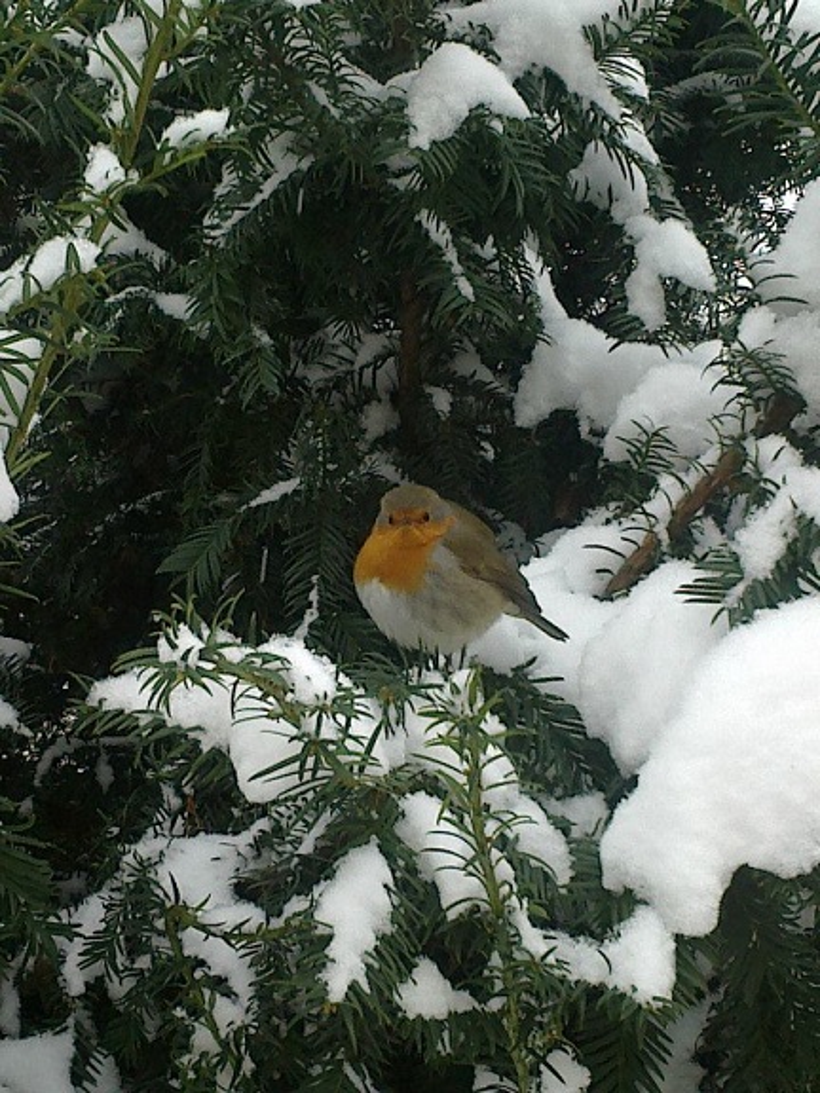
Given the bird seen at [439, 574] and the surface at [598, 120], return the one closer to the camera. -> The surface at [598, 120]
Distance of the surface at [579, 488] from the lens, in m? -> 0.876m
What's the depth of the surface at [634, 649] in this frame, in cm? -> 63.6cm
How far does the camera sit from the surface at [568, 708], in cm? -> 69.1cm
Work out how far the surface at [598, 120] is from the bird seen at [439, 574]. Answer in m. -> 0.277m
